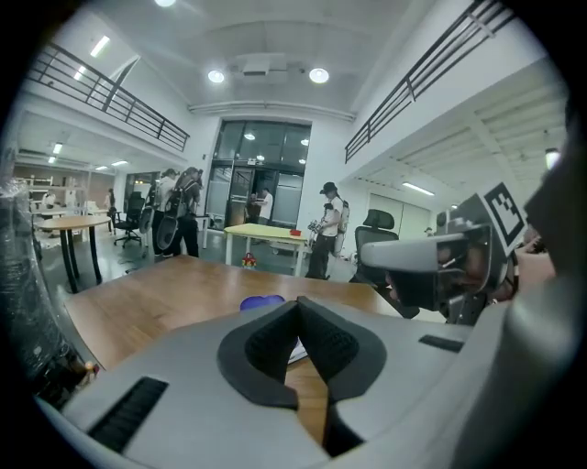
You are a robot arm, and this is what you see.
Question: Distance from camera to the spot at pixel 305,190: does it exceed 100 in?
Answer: Yes

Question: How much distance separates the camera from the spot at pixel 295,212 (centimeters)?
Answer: About 464.9 cm.

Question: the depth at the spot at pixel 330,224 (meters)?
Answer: 1.844 m from the camera.

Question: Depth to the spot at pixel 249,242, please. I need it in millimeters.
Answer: The spot at pixel 249,242 sits about 2434 mm away.

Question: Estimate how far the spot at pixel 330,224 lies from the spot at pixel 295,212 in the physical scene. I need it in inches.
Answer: About 114.4 in, straight-line.

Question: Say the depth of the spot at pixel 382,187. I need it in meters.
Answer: Approximately 4.409 m.

